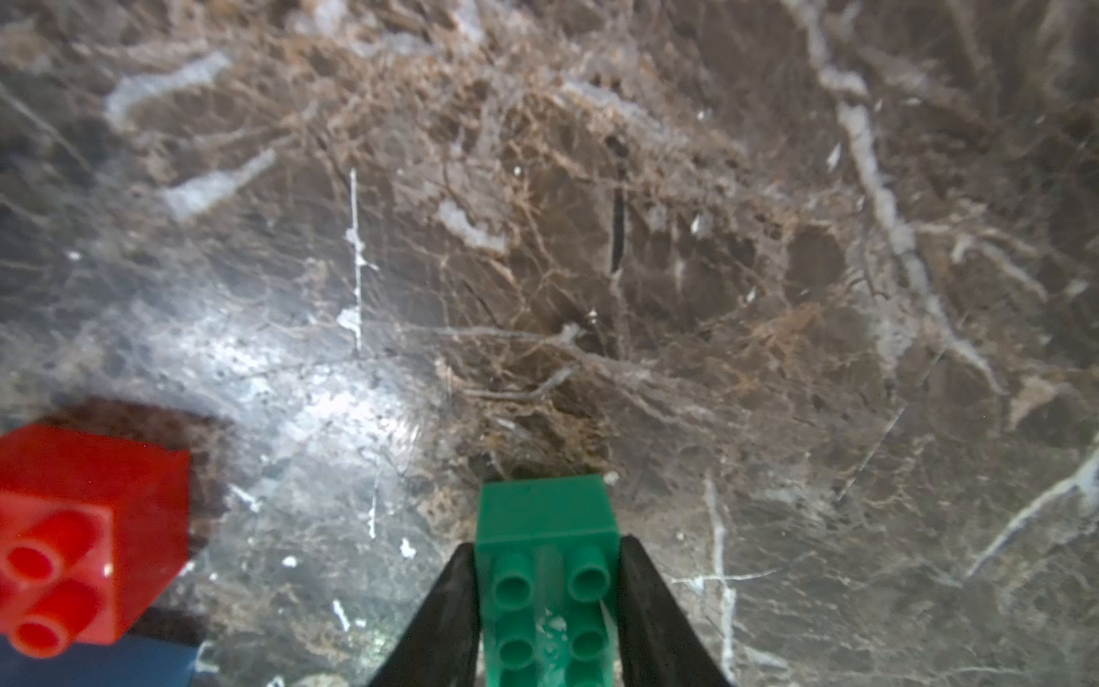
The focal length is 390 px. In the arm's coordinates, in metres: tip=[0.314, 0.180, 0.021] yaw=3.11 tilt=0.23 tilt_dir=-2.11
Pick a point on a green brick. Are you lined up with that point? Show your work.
Green brick: pixel (548, 523)
Going straight down, the gripper lands at: (550, 562)
Error right in the image: about -0.001 m
Error up in the image: about 0.015 m
Image right, in the arm's axes = (cos(yaw), sin(yaw)) = (cos(3.11), sin(3.11)) = (-1.000, 0.032)
Image up, in the arm's axes = (-sin(yaw), cos(yaw)) = (-0.032, -1.000)
Move = error right * image right + error up * image up = -0.001 * (-1.000, 0.032) + 0.015 * (-0.032, -1.000) = (0.001, -0.015) m
Goal = tip + move = (0.314, 0.180) + (0.001, -0.015) = (0.315, 0.165) m
Length of the move = sqrt(0.001^2 + (-0.015)^2) = 0.015 m
Lined up (within 0.02 m)? 0.015 < 0.02, so yes
